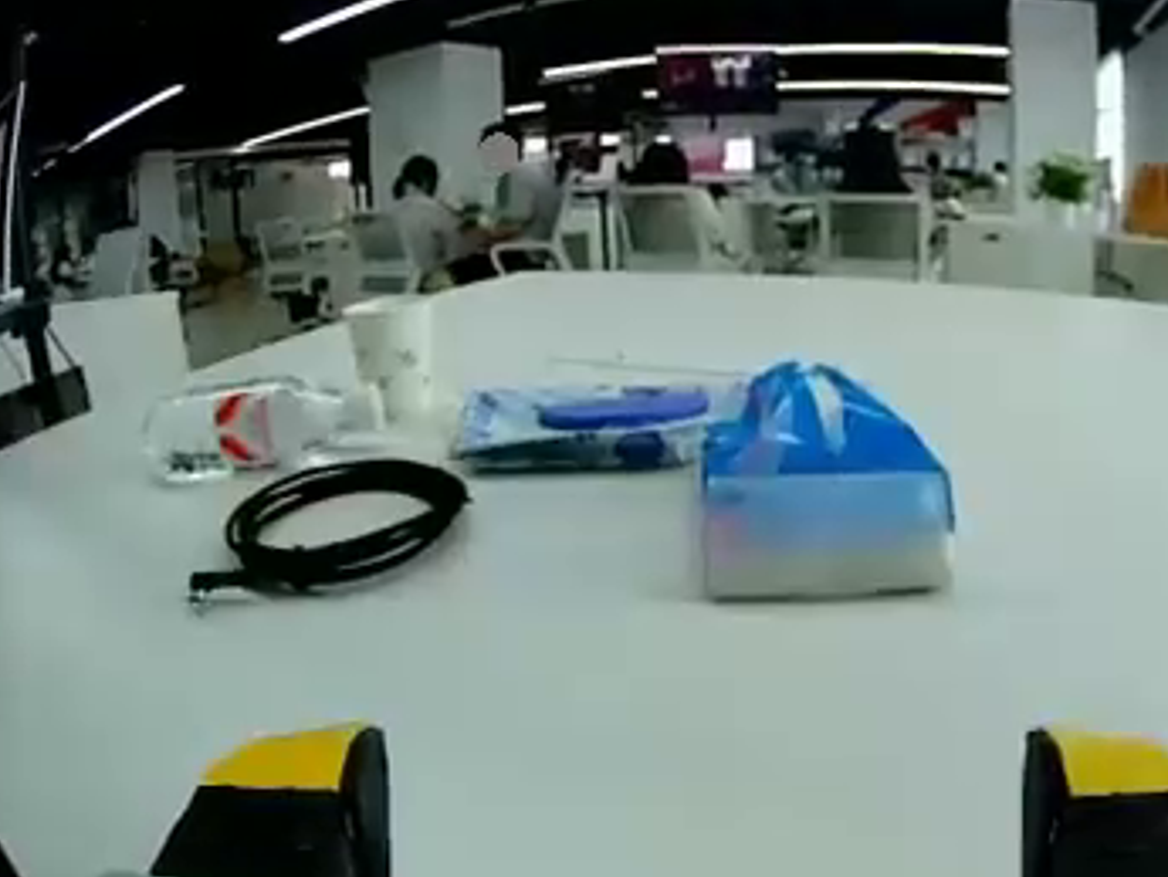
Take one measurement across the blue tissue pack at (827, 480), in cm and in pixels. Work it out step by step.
Physical span ≈ 10.0 cm
Endpoints: (702, 480), (949, 480)
Apparent span = 949 - 702 = 247 px
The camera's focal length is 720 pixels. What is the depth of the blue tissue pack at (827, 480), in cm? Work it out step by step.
Depth = focal length · physical span / apparent span = 720 · 10.0 / 247 = 29.1 cm
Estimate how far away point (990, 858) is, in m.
0.153
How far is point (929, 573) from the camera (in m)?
0.280
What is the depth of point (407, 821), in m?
0.172
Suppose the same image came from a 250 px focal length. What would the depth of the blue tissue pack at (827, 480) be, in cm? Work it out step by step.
Depth = focal length · physical span / apparent span = 250 · 10.0 / 247 = 10.1 cm
